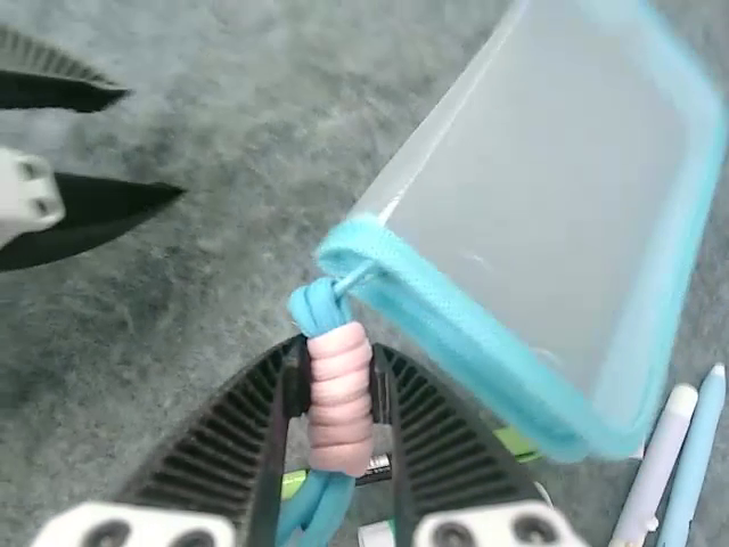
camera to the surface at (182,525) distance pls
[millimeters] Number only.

72

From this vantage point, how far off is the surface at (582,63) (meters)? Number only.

0.262

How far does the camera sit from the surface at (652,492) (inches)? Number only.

9.1

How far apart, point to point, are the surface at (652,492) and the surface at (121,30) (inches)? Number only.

12.4

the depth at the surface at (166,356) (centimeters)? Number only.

21.5

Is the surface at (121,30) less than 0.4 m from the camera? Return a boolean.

true

